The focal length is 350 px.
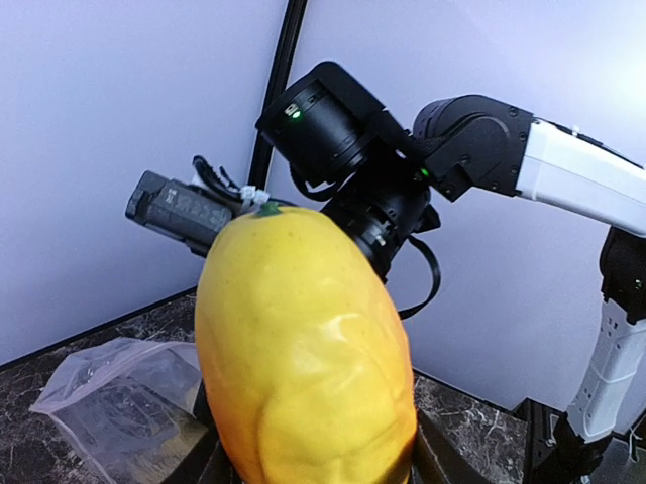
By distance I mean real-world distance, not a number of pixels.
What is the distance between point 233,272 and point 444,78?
61.7cm

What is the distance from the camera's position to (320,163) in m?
0.208

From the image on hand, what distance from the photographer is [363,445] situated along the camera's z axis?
6.1cm

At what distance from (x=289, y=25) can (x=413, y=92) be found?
0.314 meters

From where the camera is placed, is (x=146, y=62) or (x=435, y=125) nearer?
(x=435, y=125)

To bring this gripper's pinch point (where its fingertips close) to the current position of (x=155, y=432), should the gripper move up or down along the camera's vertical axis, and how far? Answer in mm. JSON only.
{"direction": "down", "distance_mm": 182}

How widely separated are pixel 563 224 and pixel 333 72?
518mm

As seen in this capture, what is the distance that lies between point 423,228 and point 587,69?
50.2cm

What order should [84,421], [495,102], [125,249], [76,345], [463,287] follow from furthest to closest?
[463,287], [125,249], [76,345], [84,421], [495,102]

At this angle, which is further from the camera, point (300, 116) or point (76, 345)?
point (76, 345)

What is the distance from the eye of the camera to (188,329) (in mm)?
575

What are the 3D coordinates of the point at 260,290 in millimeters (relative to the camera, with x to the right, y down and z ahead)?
(-10, 9, 65)

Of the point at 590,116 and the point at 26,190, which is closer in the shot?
the point at 26,190

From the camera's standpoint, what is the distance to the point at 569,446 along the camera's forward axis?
1.028ft

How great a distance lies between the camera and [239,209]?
162mm

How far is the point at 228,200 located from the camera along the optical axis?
6.24 inches

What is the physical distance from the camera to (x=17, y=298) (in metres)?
0.376

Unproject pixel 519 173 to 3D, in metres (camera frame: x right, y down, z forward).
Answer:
(0.129, -0.044, 0.190)

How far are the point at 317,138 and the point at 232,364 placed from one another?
16.3 cm

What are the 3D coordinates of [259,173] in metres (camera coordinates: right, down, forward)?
(-0.123, -0.156, 0.766)

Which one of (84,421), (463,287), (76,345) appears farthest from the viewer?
(463,287)

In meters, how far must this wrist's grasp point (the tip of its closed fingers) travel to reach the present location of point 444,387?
0.580

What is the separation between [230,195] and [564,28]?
63.4 cm

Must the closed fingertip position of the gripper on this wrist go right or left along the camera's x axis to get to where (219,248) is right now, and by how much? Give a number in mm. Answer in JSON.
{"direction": "left", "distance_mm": 24}

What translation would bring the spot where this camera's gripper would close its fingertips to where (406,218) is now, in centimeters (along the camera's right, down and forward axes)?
(5.5, -7.0, 12.0)

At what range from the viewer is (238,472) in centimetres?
6.9

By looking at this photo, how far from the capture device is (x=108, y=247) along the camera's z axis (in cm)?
50.7
